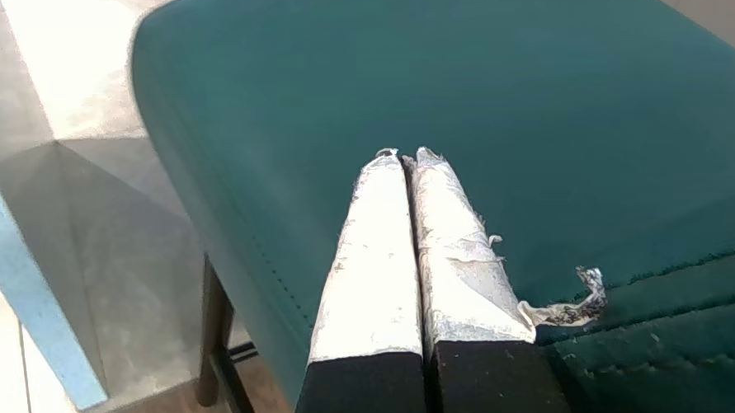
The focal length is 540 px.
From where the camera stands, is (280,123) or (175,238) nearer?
(280,123)

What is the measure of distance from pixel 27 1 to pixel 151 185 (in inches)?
33.52

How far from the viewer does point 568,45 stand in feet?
0.99

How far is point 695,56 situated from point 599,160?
0.467ft

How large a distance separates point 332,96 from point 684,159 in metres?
0.16

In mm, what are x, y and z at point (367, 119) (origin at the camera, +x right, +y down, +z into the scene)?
(0, -37, 230)

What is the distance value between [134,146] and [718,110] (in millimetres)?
1099

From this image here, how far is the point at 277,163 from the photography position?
0.683ft

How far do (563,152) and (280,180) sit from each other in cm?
12.4

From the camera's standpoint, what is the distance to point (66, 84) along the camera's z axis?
124.6cm

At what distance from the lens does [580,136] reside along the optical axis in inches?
9.69

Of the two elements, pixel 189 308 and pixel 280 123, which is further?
pixel 189 308

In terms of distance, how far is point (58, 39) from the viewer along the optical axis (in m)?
1.36

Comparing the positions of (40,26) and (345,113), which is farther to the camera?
(40,26)

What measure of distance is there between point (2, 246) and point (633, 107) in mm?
517

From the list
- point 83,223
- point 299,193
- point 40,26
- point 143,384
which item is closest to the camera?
point 299,193

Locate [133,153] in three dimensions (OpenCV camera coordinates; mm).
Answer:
(-497, -112, 1122)

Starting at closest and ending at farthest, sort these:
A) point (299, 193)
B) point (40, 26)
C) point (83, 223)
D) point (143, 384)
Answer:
1. point (299, 193)
2. point (143, 384)
3. point (83, 223)
4. point (40, 26)

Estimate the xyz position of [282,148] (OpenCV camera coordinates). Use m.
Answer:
(-0.034, -0.023, 0.213)

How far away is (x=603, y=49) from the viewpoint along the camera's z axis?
0.30 metres

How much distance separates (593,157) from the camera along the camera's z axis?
23.6cm

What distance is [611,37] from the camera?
316 mm

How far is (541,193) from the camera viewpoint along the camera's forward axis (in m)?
0.22
